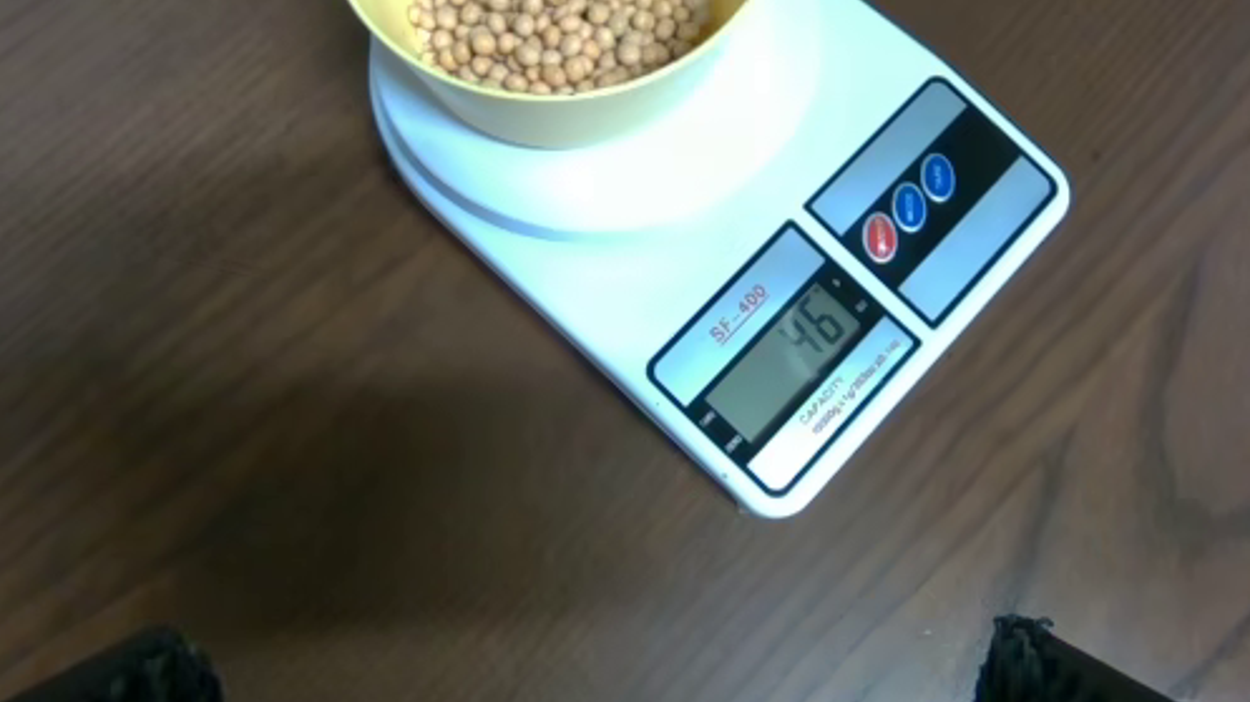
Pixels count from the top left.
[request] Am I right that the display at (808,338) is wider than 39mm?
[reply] no
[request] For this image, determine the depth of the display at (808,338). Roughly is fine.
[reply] approx. 247mm
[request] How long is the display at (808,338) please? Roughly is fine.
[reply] approx. 52mm
